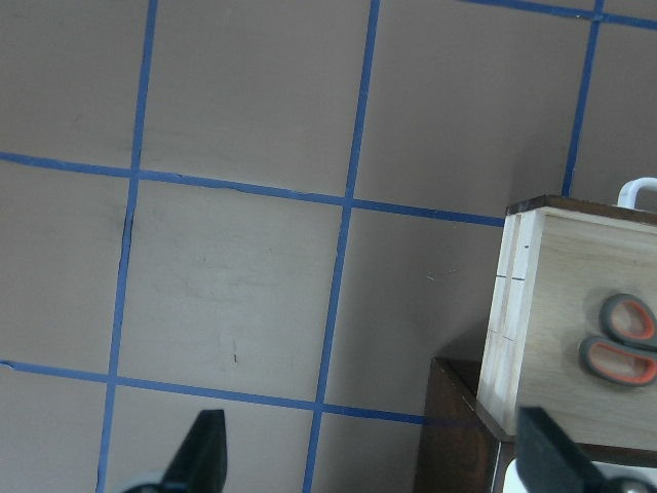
1. How much approach distance remains between the fingertips and the white handle? In centimetres, please. Digits only.
23.8
2. From the tips of the fingers, how far is it to the scissors seen at 621,356? In centimetres, please. Digits only.
36.0
3. Figure out whether the white handle lies left or right of the hand.
right
